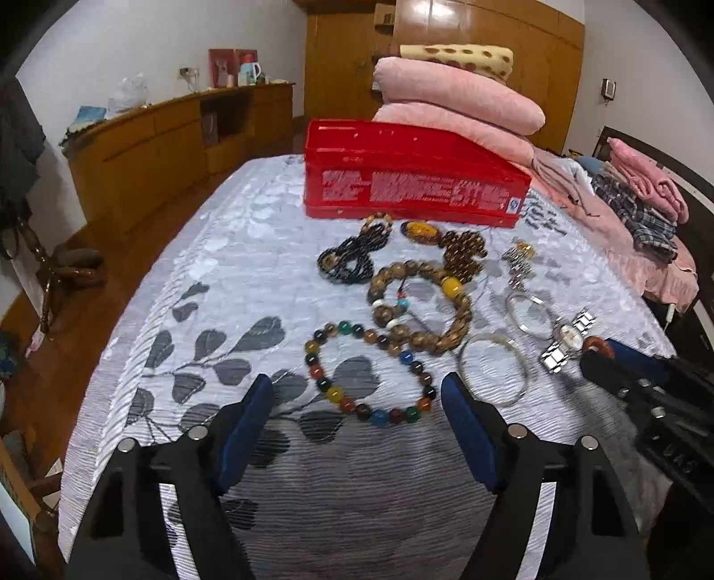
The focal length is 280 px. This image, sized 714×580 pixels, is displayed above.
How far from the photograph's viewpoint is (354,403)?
0.124 metres

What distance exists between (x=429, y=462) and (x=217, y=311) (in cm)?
15.0

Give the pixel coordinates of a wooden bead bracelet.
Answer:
[460, 330]

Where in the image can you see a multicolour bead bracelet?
(334, 394)

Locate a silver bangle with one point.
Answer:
[496,402]

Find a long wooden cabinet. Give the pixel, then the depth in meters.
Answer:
(147,152), 0.956 meters

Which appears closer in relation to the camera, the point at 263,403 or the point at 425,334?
the point at 263,403

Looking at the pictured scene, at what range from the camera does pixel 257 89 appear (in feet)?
5.226

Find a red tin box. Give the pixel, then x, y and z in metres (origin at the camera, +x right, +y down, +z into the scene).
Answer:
(415, 192), at (0.055, -0.105, 0.240)

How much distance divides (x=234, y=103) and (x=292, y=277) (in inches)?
91.14

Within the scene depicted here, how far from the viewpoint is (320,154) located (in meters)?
0.204

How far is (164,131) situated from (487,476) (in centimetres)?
175.8

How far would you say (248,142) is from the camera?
5.677 feet

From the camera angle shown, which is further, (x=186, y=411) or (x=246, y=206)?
(x=246, y=206)

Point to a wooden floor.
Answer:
(49, 357)

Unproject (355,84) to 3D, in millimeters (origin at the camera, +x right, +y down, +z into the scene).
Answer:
(-23, -2926, 2785)

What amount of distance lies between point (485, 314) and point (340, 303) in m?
0.101

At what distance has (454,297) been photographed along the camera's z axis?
0.178 meters

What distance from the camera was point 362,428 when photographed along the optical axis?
118 millimetres

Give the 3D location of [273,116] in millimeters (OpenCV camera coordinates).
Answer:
(-760, -1701, 1975)

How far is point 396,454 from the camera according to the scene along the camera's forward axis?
109mm

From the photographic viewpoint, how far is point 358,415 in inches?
4.76

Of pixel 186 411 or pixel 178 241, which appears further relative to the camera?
pixel 178 241
